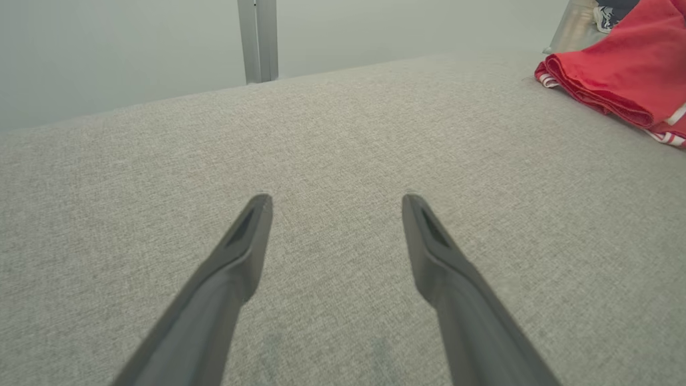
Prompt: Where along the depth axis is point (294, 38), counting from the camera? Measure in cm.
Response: 65.5 centimeters

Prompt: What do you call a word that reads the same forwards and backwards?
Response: A palindrome

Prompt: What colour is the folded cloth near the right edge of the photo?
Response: Red with white stripes

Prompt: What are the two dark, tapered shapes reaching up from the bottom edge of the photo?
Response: Gripper fingers

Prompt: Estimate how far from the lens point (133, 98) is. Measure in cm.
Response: 54.4 centimeters

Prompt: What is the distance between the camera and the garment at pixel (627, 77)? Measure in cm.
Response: 36.2 centimeters

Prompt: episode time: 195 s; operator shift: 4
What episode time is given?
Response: The episode time given is 195 s.

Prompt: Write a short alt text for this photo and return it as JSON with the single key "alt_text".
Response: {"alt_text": "Two gripper fingers over a plain grey fabric-like surface, with folded cloth at the upper right"}

